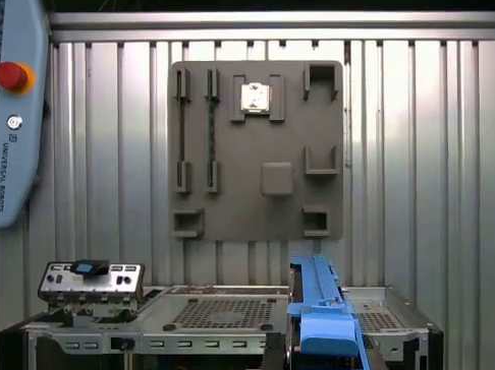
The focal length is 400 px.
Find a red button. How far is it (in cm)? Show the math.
Pixel: (11, 76)
Endpoints: (11, 62), (11, 90)
Apparent span = 90 - 62 = 28 px
Real span ~ 3.1 cm
Distance from the camera = focal length * real span / apparent span = 400 * 3.1 / 28 = 44.3 cm
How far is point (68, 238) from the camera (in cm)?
49.3
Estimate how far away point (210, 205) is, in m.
0.486
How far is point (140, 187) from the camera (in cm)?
49.4
